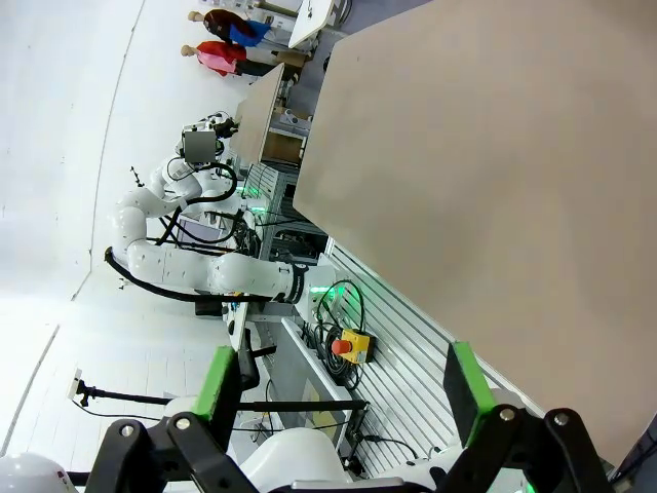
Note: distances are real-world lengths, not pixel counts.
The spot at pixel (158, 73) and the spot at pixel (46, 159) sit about 1.93 m from each other.
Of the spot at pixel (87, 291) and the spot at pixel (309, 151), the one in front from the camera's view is the spot at pixel (309, 151).
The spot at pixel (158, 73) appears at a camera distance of 4.33 m.
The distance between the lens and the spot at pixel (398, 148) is 0.72 m.
